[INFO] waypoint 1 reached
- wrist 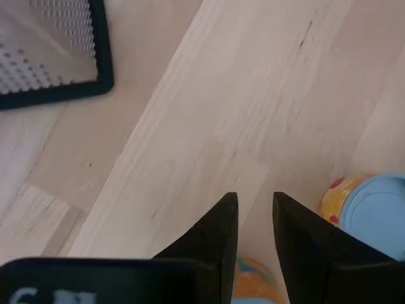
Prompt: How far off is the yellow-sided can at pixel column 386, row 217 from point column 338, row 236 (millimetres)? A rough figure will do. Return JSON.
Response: {"result_mm": 116}

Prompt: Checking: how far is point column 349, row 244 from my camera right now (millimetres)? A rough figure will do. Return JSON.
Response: {"result_mm": 62}

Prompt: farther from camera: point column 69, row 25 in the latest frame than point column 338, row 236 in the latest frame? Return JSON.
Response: {"result": true}

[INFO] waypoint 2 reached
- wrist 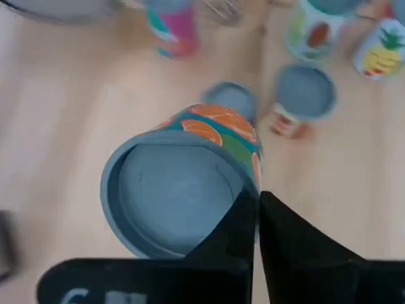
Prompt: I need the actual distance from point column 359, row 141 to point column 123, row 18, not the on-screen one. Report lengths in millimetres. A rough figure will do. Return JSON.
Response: {"result_mm": 370}

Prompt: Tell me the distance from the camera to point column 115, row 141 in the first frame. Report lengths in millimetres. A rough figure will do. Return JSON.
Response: {"result_mm": 188}

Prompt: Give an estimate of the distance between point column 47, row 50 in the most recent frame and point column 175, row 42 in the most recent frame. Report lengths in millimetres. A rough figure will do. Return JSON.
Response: {"result_mm": 184}

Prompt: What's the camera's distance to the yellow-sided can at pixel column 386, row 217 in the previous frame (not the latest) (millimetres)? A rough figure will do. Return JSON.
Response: {"result_mm": 152}

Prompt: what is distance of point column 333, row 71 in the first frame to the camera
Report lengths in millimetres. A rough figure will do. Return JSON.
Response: {"result_mm": 183}

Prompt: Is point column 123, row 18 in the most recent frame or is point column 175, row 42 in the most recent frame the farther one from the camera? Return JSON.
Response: {"result": "point column 123, row 18 in the most recent frame"}

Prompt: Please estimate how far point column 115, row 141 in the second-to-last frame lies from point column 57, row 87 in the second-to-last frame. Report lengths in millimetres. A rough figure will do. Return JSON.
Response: {"result_mm": 50}

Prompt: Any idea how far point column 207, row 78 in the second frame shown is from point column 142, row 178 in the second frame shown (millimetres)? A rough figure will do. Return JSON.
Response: {"result_mm": 279}

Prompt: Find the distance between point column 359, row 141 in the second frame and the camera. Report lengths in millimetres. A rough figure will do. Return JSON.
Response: {"result_mm": 303}

